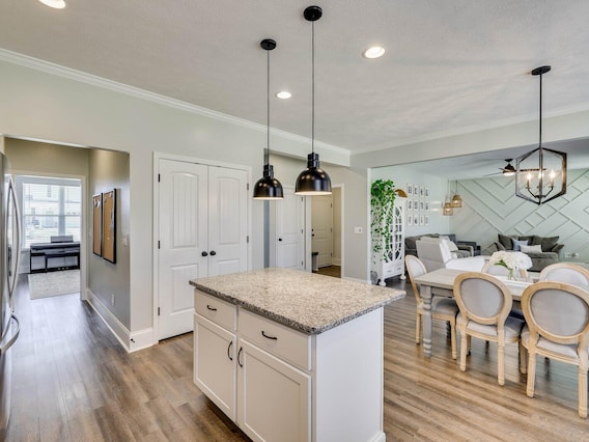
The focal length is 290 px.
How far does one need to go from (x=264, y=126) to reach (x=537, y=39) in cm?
296

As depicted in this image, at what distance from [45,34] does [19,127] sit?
2.65 feet

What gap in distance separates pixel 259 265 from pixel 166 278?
1381 mm

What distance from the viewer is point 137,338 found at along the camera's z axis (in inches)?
119

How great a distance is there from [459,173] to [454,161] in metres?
2.35

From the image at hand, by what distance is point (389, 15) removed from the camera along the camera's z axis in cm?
192

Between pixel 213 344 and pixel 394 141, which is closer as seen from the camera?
pixel 213 344

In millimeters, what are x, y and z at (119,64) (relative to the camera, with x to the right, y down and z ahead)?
(-1552, -1383, 2468)

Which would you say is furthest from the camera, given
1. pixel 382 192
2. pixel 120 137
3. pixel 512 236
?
pixel 512 236

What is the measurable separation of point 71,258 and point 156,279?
629 cm

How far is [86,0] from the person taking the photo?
1718 millimetres

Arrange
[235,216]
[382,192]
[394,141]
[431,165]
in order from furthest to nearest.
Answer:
1. [431,165]
2. [382,192]
3. [394,141]
4. [235,216]

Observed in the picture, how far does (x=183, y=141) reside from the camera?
3362 millimetres

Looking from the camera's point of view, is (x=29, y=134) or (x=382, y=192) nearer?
(x=29, y=134)

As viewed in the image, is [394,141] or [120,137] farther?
[394,141]

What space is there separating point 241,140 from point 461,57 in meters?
2.62

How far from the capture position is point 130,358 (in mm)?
2841

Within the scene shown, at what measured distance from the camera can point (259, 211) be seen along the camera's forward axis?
420 cm

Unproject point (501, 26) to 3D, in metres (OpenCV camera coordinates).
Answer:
(1.44, -1.36, 2.07)

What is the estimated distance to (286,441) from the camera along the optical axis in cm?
149

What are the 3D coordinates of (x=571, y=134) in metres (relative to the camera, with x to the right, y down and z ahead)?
(3.34, -1.05, 3.62)

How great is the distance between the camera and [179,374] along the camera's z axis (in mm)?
2578

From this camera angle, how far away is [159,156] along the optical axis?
3150mm
